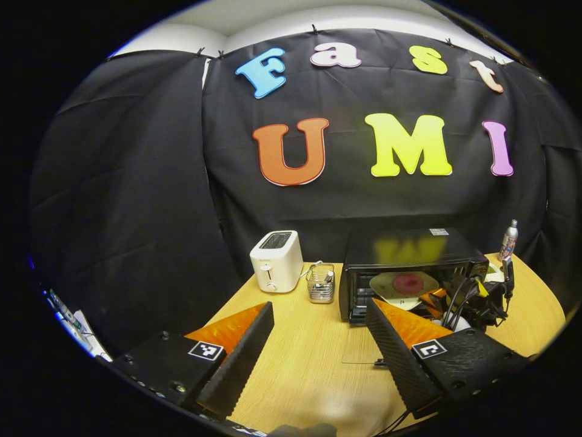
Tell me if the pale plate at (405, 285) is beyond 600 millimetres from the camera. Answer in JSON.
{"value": false}

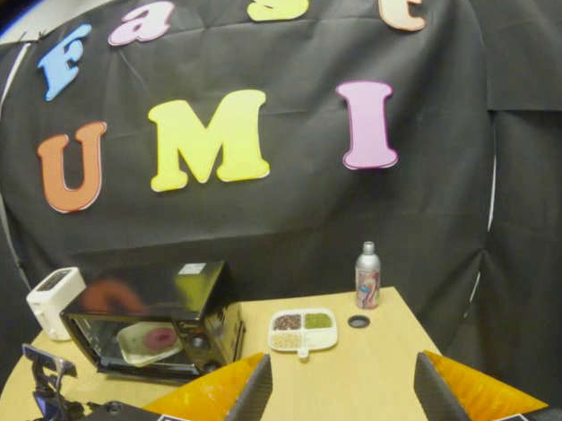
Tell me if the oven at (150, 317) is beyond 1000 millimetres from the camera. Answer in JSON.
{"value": false}

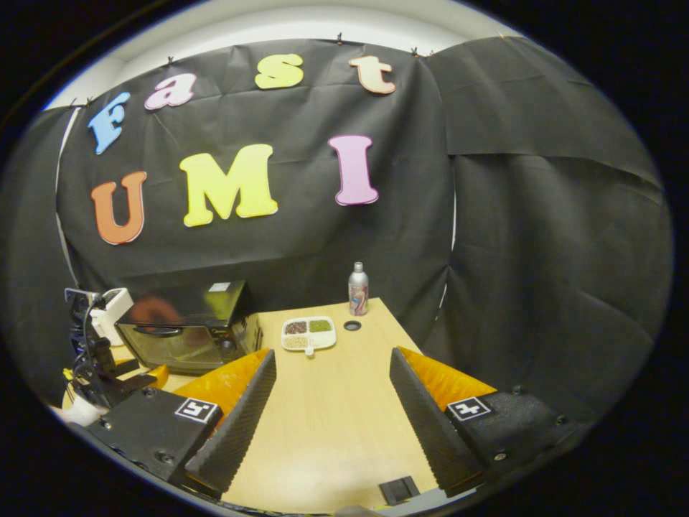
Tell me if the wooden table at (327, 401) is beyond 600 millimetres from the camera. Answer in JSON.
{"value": false}

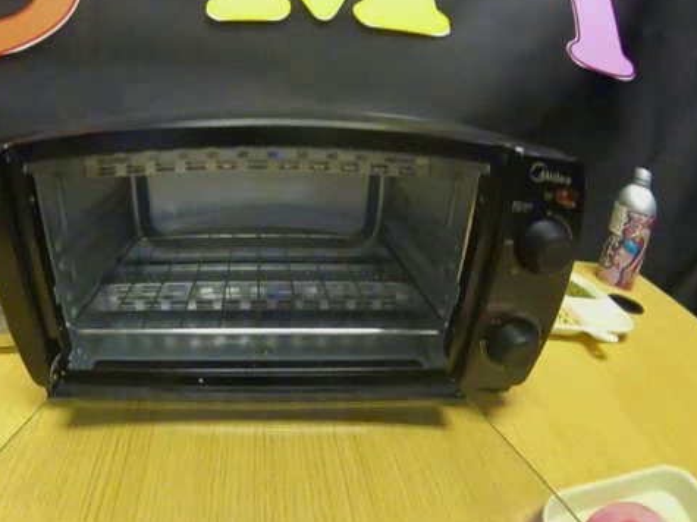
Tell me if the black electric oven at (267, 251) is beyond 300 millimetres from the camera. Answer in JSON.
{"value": true}

